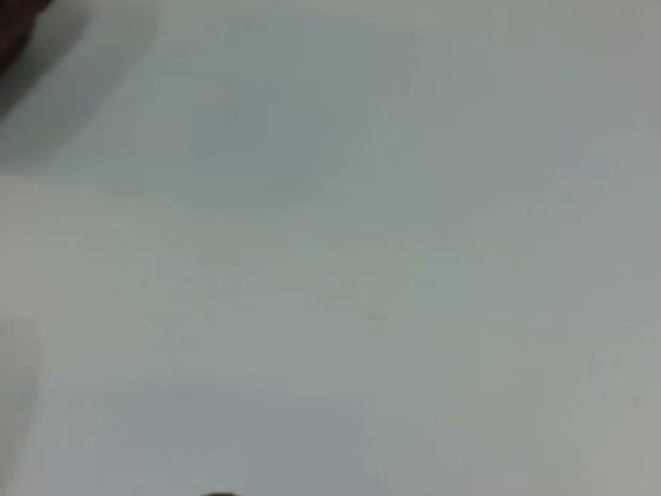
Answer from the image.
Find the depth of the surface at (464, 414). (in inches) 17.7
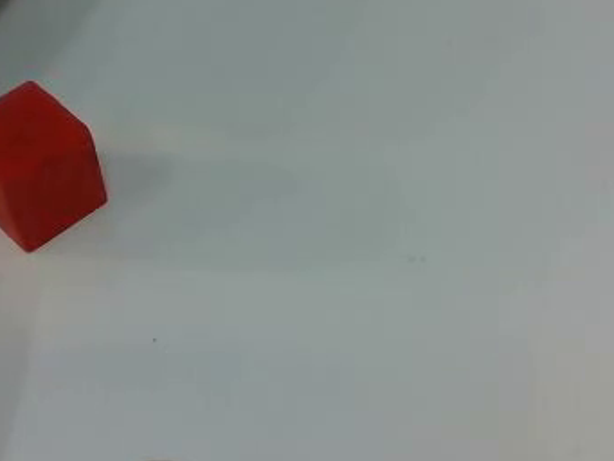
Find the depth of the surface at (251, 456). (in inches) 17.0
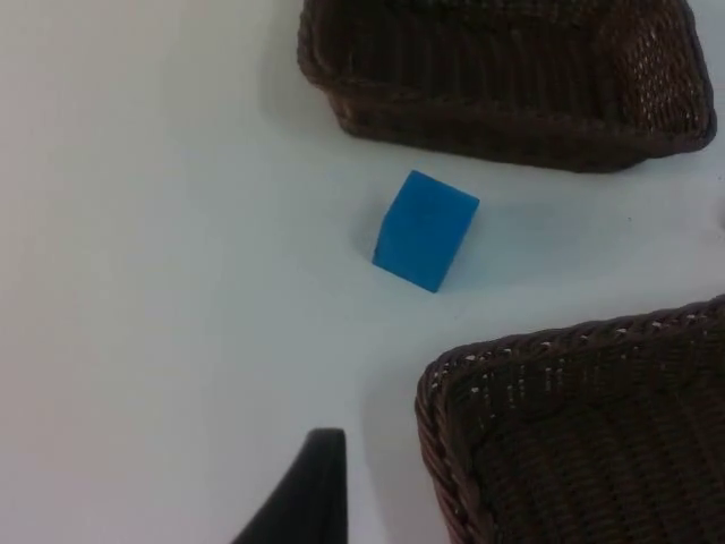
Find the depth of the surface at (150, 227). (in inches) 18.0
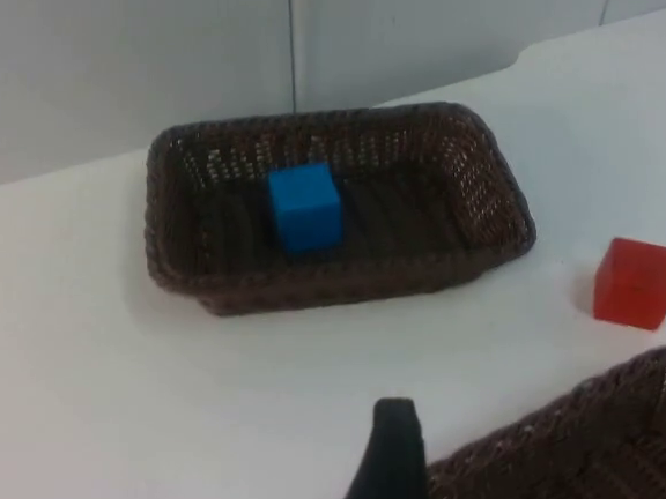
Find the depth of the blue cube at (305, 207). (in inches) 21.8
